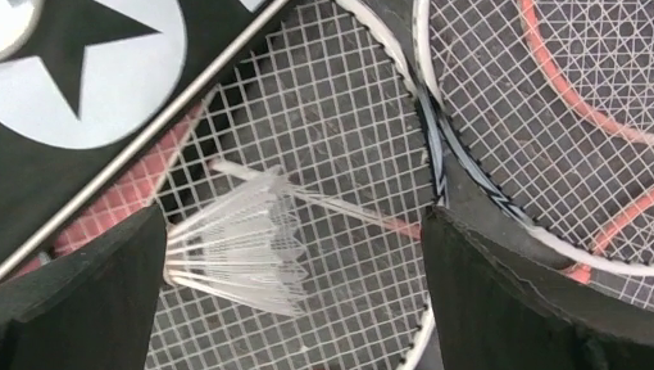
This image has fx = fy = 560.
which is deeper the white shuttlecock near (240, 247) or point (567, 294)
The white shuttlecock near (240, 247).
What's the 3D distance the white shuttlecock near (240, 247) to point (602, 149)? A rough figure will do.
20 cm.
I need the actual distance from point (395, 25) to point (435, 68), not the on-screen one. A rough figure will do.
3 cm.
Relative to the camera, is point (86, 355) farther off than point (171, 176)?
No.
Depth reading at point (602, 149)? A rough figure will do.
30 cm.
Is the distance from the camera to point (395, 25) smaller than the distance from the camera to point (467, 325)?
No.
